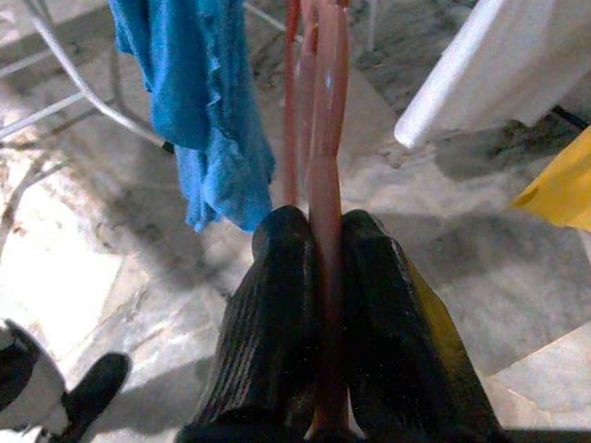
In this photo, of the surface at (121, 287) and the surface at (56, 413), the one closer to the camera is the surface at (56, 413).
The z-distance from the camera to the surface at (500, 139) is 1024 mm.
Seen from the camera, the surface at (531, 221) lies at a depth of 895 mm.
The depth of the surface at (110, 221) is 850 mm.
The surface at (123, 361) sits 697 mm from the camera.
From the lens, the surface at (150, 306) is about 758 mm away.
